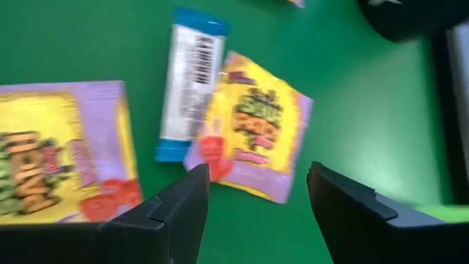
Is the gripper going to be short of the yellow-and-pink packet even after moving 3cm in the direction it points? yes
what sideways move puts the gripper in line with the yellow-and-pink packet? About 0.1cm to the left, I think.
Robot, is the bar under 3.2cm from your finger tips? no
